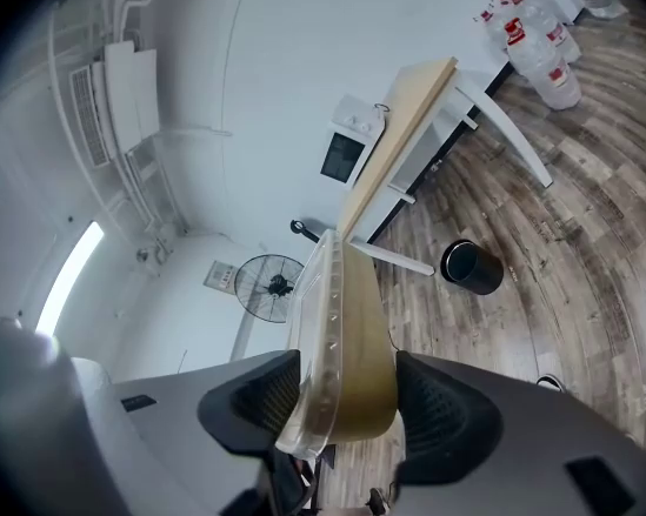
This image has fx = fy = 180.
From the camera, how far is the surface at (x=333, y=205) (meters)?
It's 2.414 m away.
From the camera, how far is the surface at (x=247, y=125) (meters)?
It's 1.702 m away.
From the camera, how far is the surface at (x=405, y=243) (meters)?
It's 1.869 m away.
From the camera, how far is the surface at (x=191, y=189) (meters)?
It's 2.541 m away.
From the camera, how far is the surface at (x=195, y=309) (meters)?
It's 2.577 m away.
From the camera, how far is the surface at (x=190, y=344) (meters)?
It's 2.291 m away.
